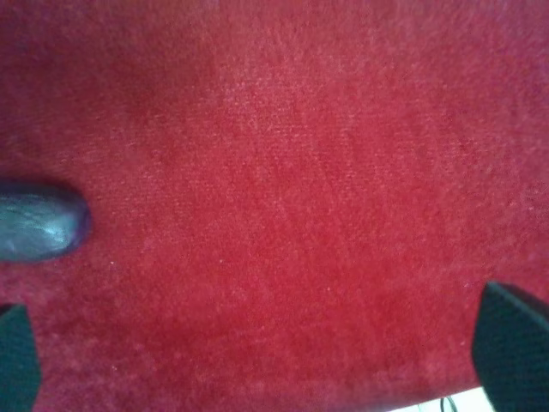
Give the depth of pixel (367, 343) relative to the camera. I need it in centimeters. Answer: approx. 34.1 centimetres
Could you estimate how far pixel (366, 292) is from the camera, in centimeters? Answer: approx. 32.7 centimetres
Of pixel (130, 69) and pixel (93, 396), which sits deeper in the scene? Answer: pixel (93, 396)
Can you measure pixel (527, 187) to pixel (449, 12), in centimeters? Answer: approx. 10.7 centimetres
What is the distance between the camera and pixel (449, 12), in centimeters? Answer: approx. 27.0 centimetres
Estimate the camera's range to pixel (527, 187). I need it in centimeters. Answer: approx. 29.9 centimetres
